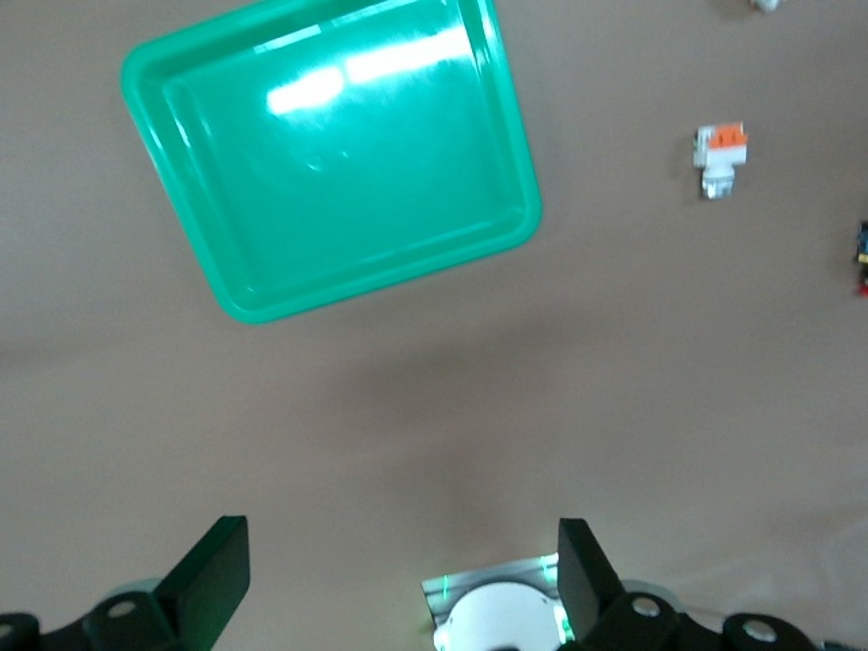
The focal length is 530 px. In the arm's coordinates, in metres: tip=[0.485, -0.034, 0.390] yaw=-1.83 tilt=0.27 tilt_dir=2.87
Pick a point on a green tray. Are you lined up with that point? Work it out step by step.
Green tray: pixel (335, 143)
Going straight down, the gripper lands at: (427, 260)
Offset right in the image: about -0.084 m
Offset up in the image: about 0.109 m
Image right, in the arm's axes = (cos(yaw), sin(yaw)) = (cos(-1.83), sin(-1.83)) = (-0.256, -0.967)
Image up, in the arm's axes = (-sin(yaw), cos(yaw)) = (0.967, -0.256)
Move = offset right * image right + offset up * image up = -0.084 * (-0.256, -0.967) + 0.109 * (0.967, -0.256) = (0.127, 0.053) m
Target = tip + move = (0.485, -0.034) + (0.127, 0.053) = (0.612, 0.019) m
Distance to move = sqrt(0.127^2 + 0.053^2) = 0.138 m
Lined up (within 0.02 m)? 0.138 >= 0.02, so no
